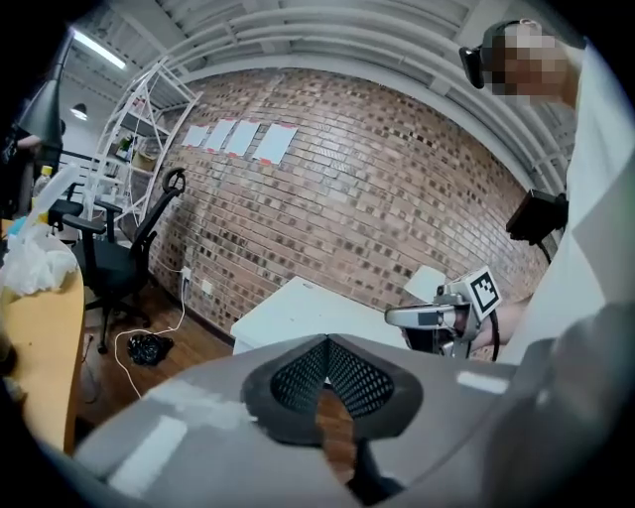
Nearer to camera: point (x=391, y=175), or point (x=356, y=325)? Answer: point (x=356, y=325)
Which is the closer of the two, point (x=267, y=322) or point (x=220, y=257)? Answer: point (x=267, y=322)
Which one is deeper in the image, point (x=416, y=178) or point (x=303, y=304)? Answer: point (x=416, y=178)
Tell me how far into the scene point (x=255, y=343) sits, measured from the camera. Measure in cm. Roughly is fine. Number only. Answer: 29
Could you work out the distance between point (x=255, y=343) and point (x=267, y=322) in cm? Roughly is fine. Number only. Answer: 8
